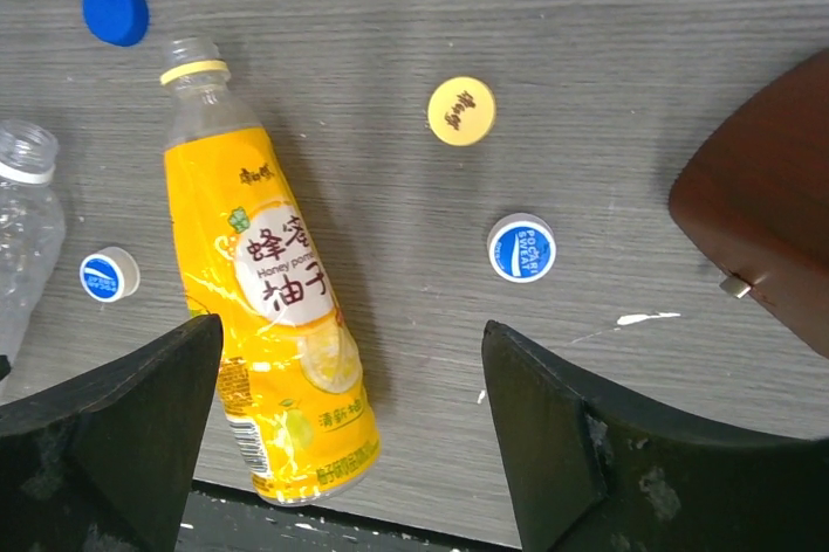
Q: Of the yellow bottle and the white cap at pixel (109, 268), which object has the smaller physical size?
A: the white cap
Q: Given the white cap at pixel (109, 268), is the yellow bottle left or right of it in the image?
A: right
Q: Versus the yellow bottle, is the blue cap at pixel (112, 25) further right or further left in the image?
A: left
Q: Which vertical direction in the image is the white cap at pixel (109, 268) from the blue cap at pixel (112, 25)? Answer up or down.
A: down
